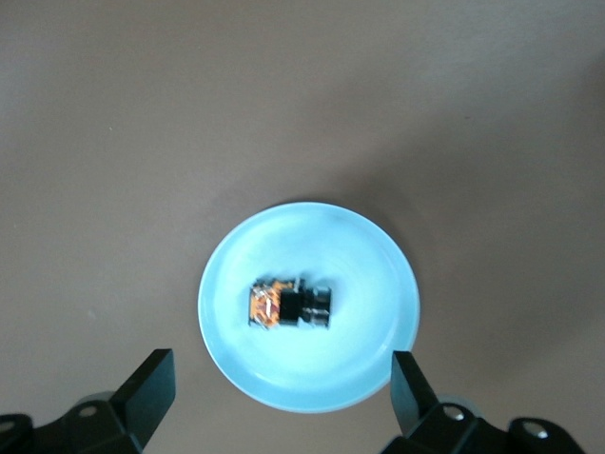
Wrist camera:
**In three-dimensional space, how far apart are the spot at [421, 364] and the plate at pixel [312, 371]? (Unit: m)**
Roughly 0.101 m.

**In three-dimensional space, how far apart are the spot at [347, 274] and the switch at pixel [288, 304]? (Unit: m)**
Roughly 0.056 m.

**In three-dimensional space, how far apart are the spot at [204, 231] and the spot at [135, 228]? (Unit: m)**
Roughly 0.060 m.

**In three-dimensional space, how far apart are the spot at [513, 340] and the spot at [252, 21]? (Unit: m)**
Roughly 0.354 m.

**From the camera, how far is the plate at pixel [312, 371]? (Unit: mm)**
Looks like 332 mm.

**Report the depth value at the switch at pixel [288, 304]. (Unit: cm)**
The camera is 30.0 cm from the switch at pixel [288, 304].

